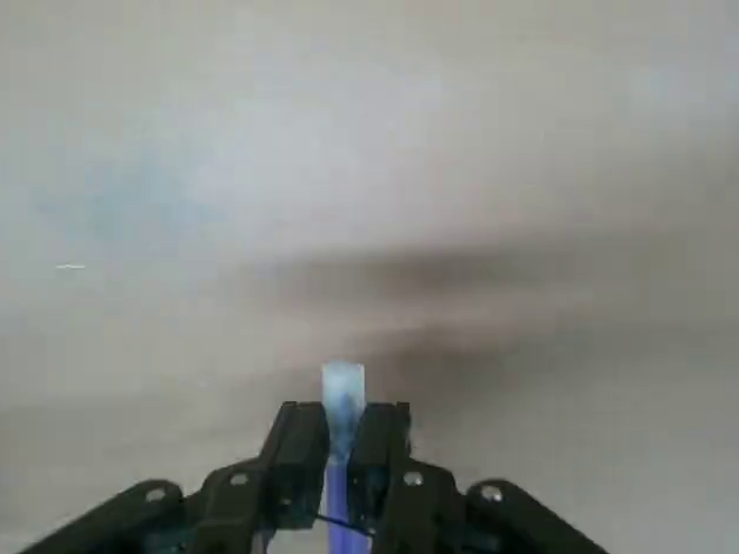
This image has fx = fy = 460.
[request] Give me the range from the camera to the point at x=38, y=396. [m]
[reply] Around 0.276 m.
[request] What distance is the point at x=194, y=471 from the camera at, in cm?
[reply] 28.3 cm from the camera.
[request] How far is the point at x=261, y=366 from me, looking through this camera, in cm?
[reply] The point at x=261, y=366 sits about 27.4 cm away.
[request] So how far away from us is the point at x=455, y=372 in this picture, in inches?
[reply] Close to 10.8 in.
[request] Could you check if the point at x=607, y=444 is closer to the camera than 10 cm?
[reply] no
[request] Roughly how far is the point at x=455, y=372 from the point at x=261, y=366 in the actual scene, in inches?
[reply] Just about 4.6 in.
